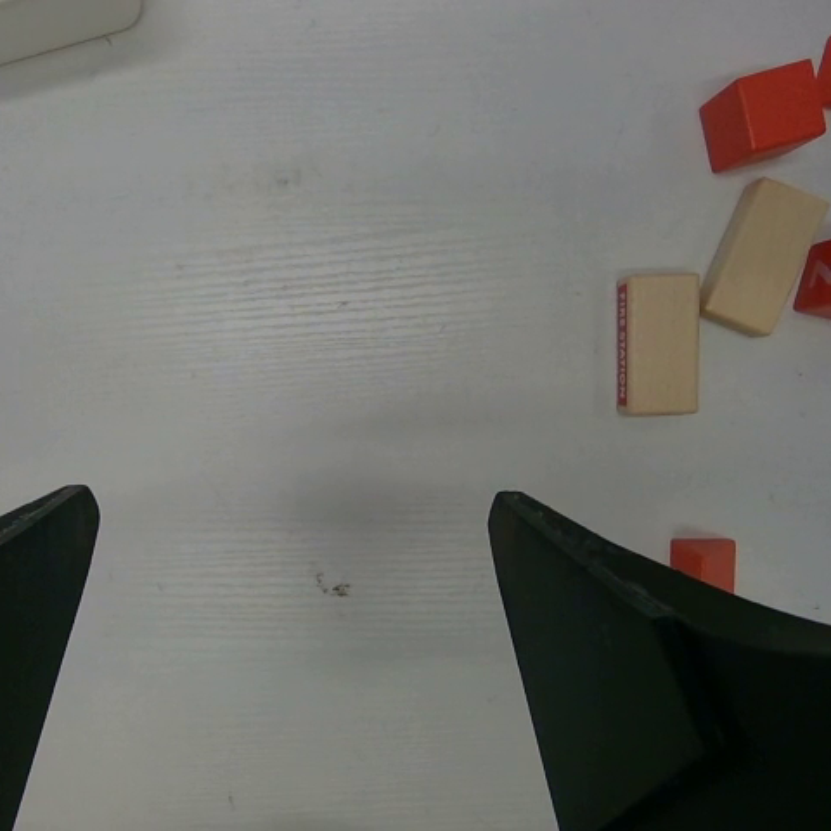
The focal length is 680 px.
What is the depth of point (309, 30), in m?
0.298
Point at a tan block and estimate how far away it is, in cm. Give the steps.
Location: (776, 224)
Opposite edges: (730, 326), (791, 188)
Size in pixels = √((791 - 730)² + (326 - 188)²) = 151 px
Physical size ≈ 6.0 cm
Distance = focal length × physical size / size in pixels = 680 × 6.0 / 151 = 27.0 cm
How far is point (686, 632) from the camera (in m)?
0.073
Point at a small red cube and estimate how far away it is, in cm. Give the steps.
Location: (767, 111)
Opposite edges: (750, 74), (772, 156)
Size in pixels = √((772 - 750)² + (156 - 74)²) = 85 px
Physical size ≈ 3.3 cm
Distance = focal length × physical size / size in pixels = 680 × 3.3 / 85 = 26.4 cm
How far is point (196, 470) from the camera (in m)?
0.314
